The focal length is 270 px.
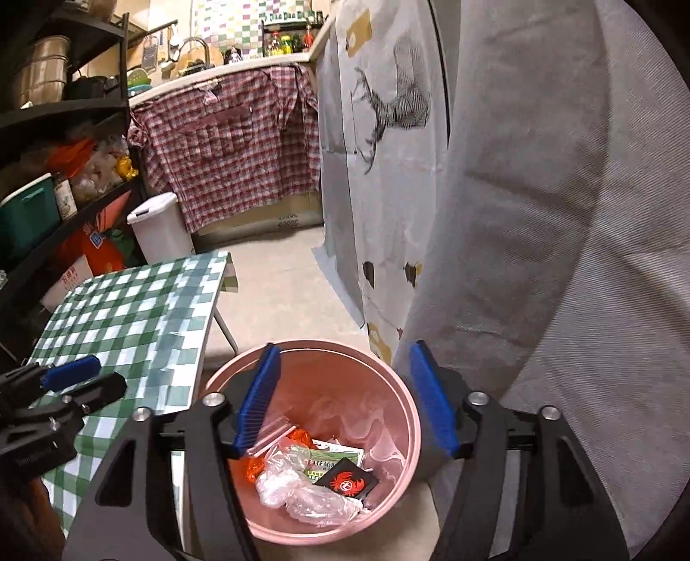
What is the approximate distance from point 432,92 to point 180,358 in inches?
16.27

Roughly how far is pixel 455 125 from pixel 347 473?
415mm

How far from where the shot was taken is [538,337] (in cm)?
15.8

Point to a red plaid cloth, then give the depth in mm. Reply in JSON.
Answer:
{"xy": [233, 146], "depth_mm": 917}

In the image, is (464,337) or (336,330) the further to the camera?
(336,330)

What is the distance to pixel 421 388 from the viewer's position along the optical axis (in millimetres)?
102

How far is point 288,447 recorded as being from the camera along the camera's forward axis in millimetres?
321

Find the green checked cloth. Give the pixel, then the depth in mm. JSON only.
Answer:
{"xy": [130, 319], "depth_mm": 324}

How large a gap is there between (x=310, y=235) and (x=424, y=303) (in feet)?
3.441

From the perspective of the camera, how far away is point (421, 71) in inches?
8.14

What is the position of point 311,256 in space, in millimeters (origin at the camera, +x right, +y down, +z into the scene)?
(-137, -111, 1080)

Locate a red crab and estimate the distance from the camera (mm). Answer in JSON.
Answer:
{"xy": [347, 481], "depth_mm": 294}

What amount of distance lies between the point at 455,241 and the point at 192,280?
0.409 m

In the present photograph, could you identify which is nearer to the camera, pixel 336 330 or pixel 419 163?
pixel 419 163

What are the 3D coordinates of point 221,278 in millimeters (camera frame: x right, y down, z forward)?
(-208, -8, 415)

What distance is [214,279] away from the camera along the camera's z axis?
40.7cm

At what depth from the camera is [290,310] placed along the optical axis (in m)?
0.818

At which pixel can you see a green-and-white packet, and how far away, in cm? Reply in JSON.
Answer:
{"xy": [337, 458], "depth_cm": 31.7}

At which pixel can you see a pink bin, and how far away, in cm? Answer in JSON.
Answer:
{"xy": [401, 389], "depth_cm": 26.7}

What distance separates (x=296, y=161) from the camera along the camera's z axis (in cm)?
104.6

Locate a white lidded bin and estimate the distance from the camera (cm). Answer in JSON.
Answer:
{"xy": [160, 226], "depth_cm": 80.5}

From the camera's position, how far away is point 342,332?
28.81 inches

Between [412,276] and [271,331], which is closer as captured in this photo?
[412,276]
